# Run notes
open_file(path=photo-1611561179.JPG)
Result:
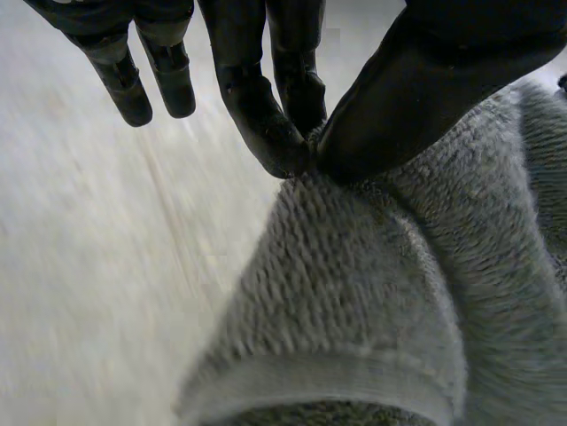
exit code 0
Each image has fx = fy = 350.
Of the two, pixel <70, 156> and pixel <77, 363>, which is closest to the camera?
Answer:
pixel <77, 363>
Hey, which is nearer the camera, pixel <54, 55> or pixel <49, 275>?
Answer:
pixel <49, 275>
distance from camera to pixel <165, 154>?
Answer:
76.3 cm
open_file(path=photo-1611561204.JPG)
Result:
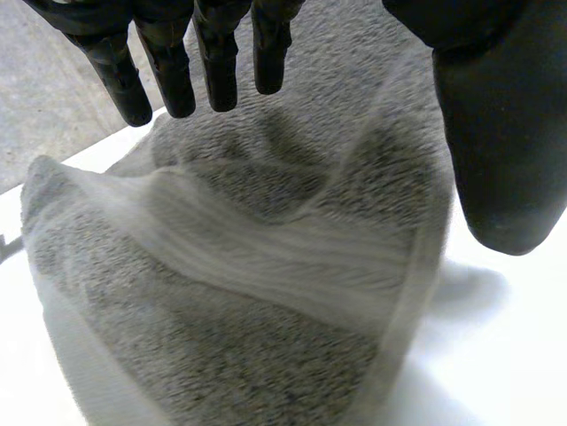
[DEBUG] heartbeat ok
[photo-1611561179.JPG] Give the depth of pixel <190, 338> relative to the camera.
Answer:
59.5 cm
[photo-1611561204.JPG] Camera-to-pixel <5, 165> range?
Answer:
57.2 cm
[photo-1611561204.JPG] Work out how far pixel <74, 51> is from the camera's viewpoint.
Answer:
59.4 cm
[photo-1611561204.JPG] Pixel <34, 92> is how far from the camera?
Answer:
57.4 cm
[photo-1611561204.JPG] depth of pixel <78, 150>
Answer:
63.0 cm
